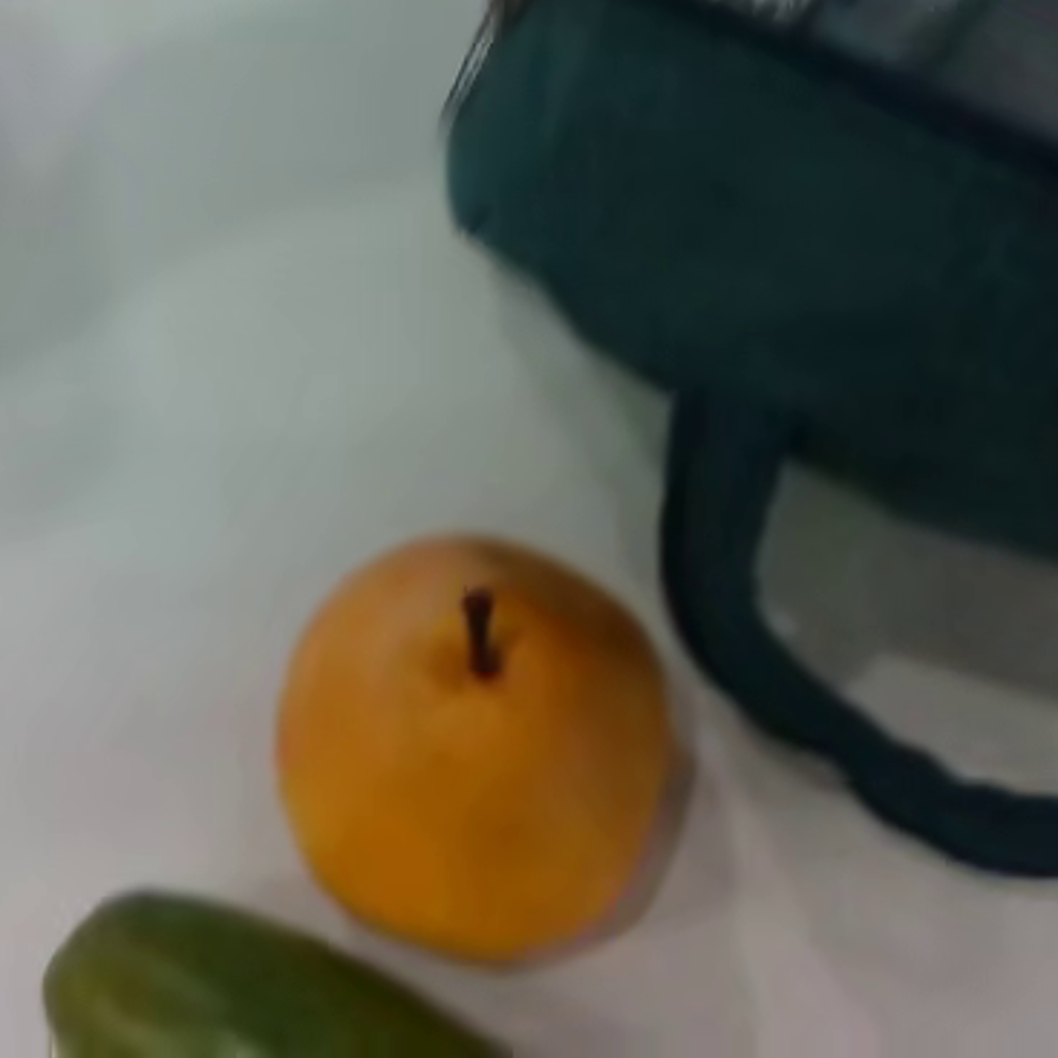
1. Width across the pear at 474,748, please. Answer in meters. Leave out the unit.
0.072
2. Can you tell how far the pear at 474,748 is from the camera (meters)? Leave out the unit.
0.284
